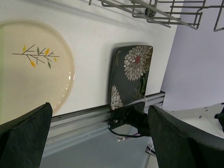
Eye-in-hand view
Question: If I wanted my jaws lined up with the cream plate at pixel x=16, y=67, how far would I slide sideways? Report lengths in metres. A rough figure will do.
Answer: 0.15 metres to the left

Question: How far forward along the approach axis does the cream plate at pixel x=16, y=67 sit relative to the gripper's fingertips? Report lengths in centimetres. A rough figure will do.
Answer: 14 centimetres

